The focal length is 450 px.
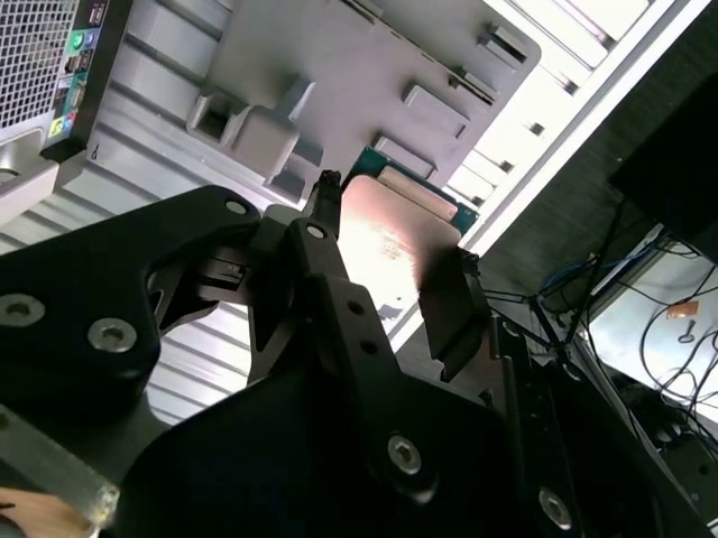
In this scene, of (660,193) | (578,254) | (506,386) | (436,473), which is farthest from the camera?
(578,254)

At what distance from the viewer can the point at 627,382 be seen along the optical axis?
1.600m

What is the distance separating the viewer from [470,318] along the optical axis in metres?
0.127

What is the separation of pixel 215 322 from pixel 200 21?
295 mm

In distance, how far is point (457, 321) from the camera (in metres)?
0.132

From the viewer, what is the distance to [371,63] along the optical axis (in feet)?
1.137

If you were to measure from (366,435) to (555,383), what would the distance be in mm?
63

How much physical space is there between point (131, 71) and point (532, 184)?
1.167 ft

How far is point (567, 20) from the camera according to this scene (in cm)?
33.6

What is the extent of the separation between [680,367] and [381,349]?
1.806 m

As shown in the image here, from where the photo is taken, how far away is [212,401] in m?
0.558

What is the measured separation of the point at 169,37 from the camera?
1.130 ft

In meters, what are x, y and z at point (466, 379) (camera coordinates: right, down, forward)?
(0.028, 0.029, 0.114)

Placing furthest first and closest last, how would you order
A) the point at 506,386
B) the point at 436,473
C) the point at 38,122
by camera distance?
the point at 38,122, the point at 506,386, the point at 436,473

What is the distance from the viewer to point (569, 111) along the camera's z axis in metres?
0.371

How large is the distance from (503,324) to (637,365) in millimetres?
1667

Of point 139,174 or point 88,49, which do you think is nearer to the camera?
point 88,49

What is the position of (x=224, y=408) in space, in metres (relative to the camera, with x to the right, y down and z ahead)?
(-0.019, 0.021, 0.065)

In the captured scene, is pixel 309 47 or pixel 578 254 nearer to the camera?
pixel 309 47

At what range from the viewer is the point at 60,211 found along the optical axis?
0.423m

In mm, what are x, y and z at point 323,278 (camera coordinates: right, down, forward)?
(-7, 2, 90)

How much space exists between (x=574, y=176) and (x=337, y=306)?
138.2 cm

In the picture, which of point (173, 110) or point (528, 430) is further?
point (173, 110)
